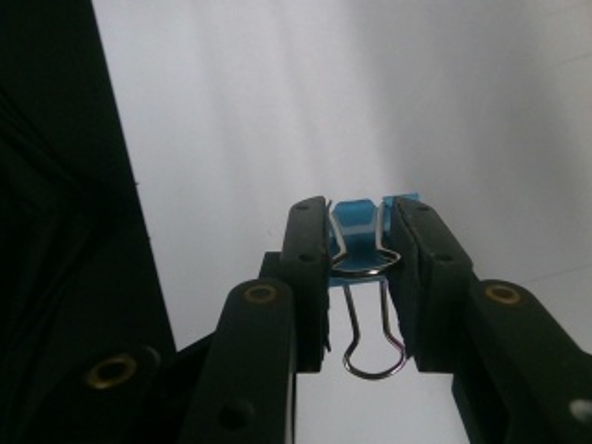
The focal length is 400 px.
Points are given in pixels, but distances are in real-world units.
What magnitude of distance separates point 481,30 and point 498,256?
0.453 ft

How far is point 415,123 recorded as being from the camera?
9.52 inches

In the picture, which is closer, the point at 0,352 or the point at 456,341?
the point at 456,341

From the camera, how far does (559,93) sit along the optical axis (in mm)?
227

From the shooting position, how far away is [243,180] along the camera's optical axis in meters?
0.26

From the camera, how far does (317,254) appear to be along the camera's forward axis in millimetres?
82

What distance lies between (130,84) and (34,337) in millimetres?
226

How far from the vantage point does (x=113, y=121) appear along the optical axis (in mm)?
358

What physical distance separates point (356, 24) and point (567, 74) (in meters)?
0.13

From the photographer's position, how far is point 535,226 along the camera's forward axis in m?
0.23

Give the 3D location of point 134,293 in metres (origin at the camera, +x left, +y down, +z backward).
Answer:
(0.141, 0.062, -0.363)

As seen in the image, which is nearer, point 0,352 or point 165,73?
point 165,73

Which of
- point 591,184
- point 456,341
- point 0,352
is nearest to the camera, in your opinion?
point 456,341

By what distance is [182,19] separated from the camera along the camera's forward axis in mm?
269

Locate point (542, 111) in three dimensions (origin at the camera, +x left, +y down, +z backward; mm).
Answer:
(-148, -66, -229)

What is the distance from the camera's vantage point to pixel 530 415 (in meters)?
0.05

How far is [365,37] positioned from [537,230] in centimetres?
15.8

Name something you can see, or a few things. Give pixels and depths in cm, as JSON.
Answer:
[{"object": "blue binder clip", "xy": [356, 230], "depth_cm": 11.7}]
